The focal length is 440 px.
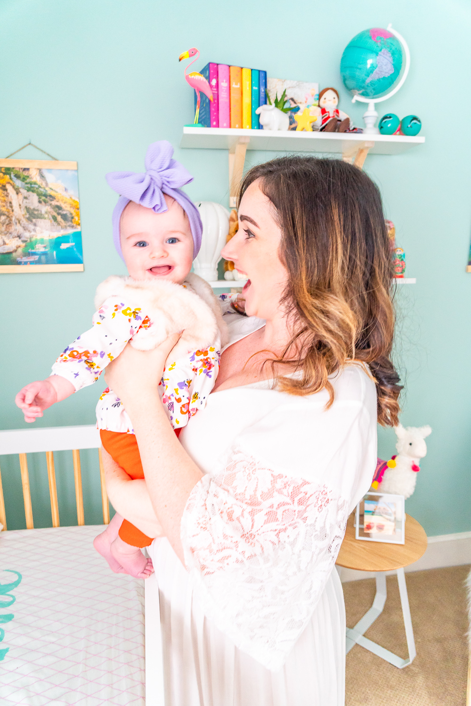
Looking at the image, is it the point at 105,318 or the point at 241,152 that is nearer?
the point at 105,318

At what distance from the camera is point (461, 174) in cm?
224

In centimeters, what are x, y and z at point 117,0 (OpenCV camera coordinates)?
(-47, -140, 177)

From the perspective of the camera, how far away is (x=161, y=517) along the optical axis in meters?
0.78

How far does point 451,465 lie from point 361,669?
1.17 metres

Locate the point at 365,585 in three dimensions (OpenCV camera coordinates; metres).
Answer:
(0.70, 1.25, 2.40)

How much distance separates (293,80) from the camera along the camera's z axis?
1.99 meters

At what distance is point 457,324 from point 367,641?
1613mm

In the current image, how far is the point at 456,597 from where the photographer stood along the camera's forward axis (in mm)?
2309

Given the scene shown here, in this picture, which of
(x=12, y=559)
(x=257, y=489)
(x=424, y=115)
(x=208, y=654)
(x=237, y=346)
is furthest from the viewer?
(x=424, y=115)

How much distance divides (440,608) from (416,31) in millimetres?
2792

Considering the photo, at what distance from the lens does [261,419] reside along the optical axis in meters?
0.85

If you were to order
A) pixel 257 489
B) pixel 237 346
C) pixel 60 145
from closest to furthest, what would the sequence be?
pixel 257 489
pixel 237 346
pixel 60 145

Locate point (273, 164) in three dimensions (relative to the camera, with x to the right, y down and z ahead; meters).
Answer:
(0.09, -0.45, 1.06)

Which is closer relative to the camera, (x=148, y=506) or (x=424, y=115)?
(x=148, y=506)

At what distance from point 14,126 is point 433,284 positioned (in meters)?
2.06

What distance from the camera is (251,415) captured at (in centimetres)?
86

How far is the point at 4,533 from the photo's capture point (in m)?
1.62

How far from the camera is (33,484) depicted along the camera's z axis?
1.95m

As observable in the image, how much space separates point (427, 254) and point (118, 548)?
2005 millimetres

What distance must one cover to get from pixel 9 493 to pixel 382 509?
1.60 m

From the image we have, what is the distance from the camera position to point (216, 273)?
1841 millimetres

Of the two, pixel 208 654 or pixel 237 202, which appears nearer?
pixel 208 654
